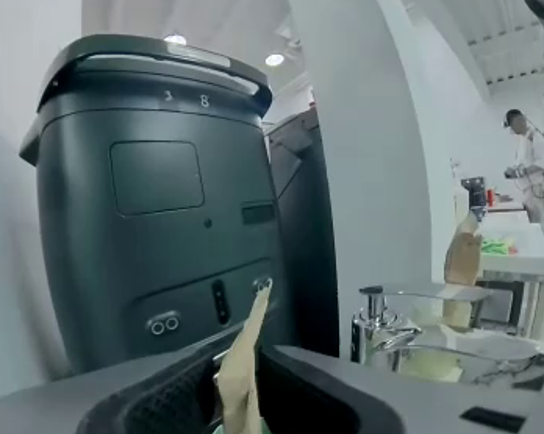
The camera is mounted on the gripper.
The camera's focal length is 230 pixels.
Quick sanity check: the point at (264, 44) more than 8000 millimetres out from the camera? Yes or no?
No
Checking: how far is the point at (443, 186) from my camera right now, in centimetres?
It's roughly 46.9 centimetres from the lens.
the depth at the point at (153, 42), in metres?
Maybe 0.317 metres.
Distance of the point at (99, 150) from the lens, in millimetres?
Approximately 310 millimetres.
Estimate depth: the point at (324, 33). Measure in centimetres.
50.9 centimetres from the camera.
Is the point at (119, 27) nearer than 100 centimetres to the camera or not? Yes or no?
No
